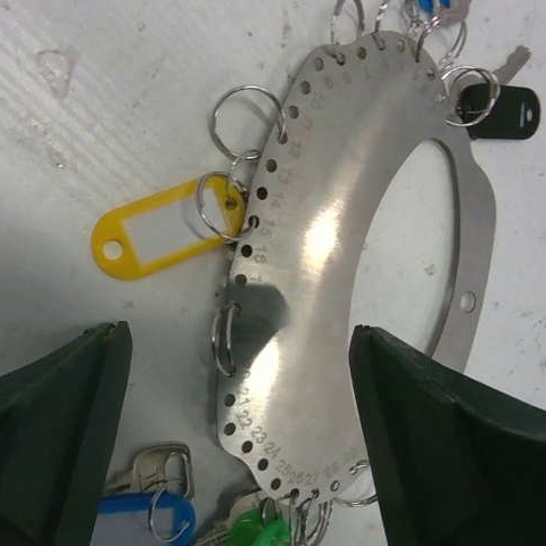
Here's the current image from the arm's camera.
**Say whether the yellow tag near (x=149, y=239) is less than 8.6 cm from the pincer tips.**
yes

**Would the gripper have to move left or right to meet the black-tagged key near (x=510, y=112)?**
right

**How far must the jaws travel forward to reach the level of the black-tagged key near (x=510, y=112)?**
10.3 cm

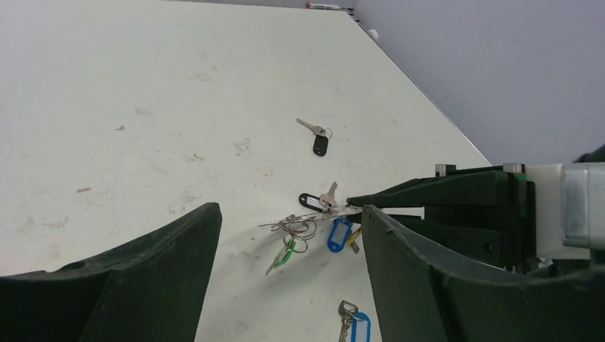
**Say whether the black-tagged key near (x=312, y=201) is less than 15 cm from the pincer tips.**
no

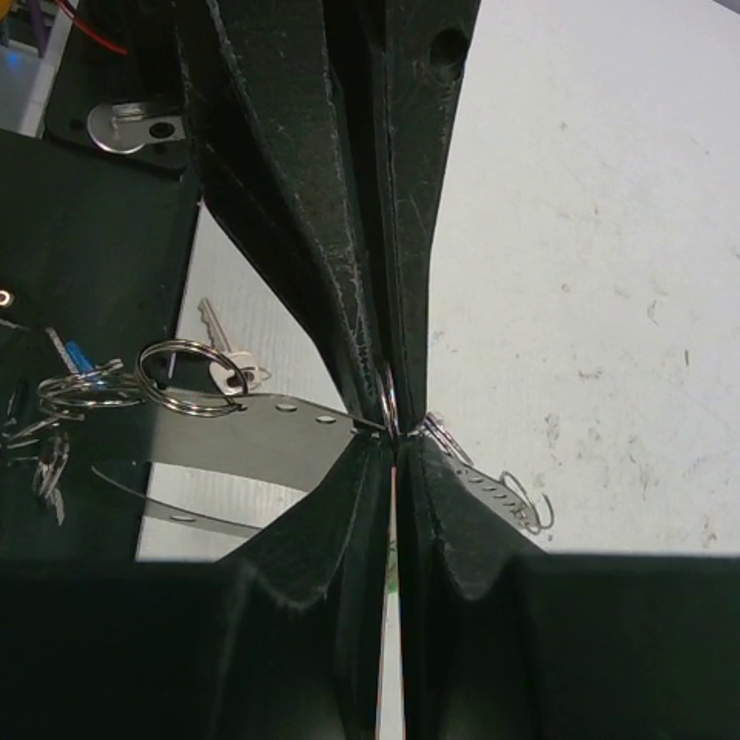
**Say whether the silver key near (x=221, y=343) is less than 40 cm from the pincer tips.**
yes

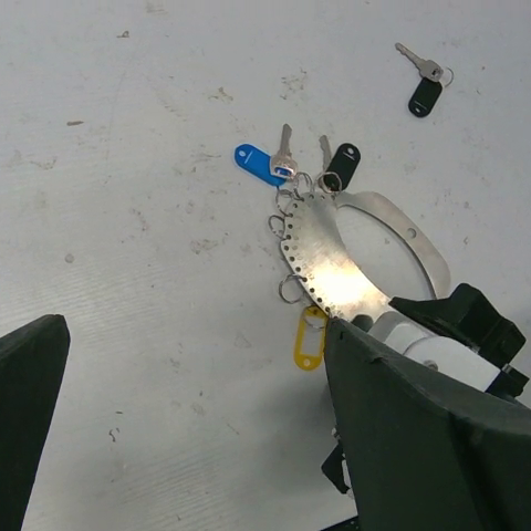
**Say whether the blue-tagged key near (x=260, y=165) is less than 10 cm from the pincer tips.**
no

